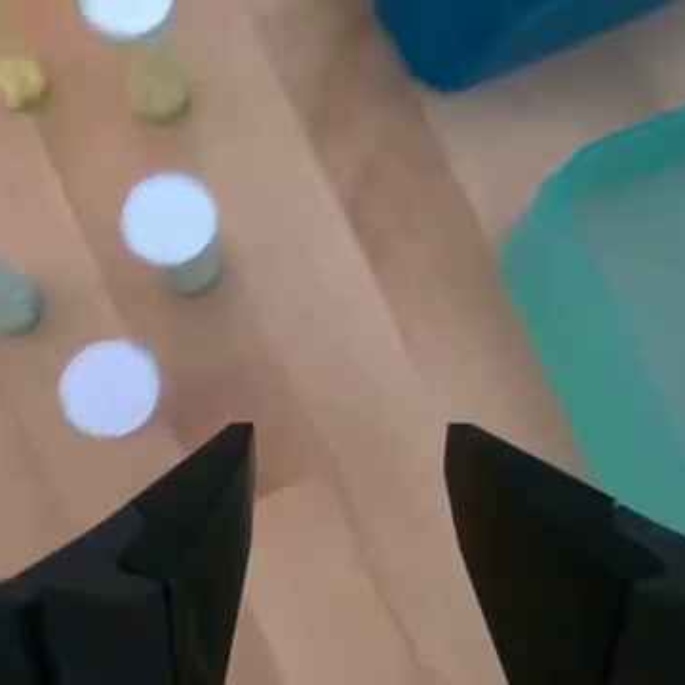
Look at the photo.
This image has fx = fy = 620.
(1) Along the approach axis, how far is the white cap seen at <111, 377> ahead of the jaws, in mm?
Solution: 56
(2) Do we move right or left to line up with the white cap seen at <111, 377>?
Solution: left
